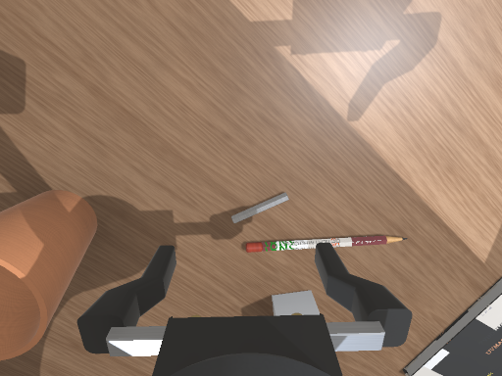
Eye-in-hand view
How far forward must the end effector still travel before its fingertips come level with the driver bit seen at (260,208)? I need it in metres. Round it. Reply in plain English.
Only counting the approach direction, the driver bit seen at (260,208) is forward of the fingertip plane by 0.06 metres.

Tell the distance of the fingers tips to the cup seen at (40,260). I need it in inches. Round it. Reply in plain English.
The straight-line distance between the gripper tips and the cup seen at (40,260) is 4 inches.

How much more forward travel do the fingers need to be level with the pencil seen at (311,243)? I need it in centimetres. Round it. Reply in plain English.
Moving straight along its axis, the tool tip reaches the level of the pencil seen at (311,243) after 6 centimetres.

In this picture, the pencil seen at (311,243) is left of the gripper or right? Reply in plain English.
Relative to my fingers, the pencil seen at (311,243) is on my right.

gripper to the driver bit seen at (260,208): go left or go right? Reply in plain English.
Relative to my fingers, the driver bit seen at (260,208) is on my right.

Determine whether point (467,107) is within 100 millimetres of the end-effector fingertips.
No

